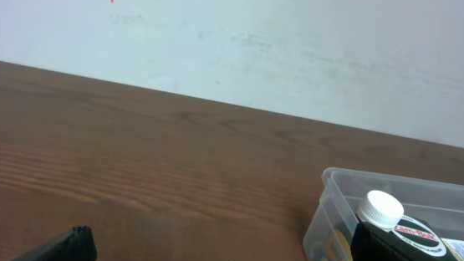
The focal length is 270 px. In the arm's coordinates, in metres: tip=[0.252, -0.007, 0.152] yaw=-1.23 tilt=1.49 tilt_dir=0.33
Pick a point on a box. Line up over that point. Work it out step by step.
Box: pixel (442, 203)
Where the gripper would land: below the image
Offset right in the image ≈ 0.286 m
Offset up in the image ≈ 0.168 m
Image right, in the arm's axes = (cos(yaw), sin(yaw)) = (cos(-1.23), sin(-1.23)) = (0.334, -0.942)
Image up, in the arm's axes = (-sin(yaw), cos(yaw)) = (0.942, 0.334)
Move = offset right × image right + offset up × image up = 0.286 × (0.334, -0.942) + 0.168 × (0.942, 0.334) = (0.254, -0.213) m
Goal = tip + move = (0.252, -0.007) + (0.254, -0.213) = (0.506, -0.220) m
Distance to move = √(0.254² + (-0.213)²) = 0.331 m
Lined up already (within 0.02 m)? 0.331 ≥ 0.02, so no
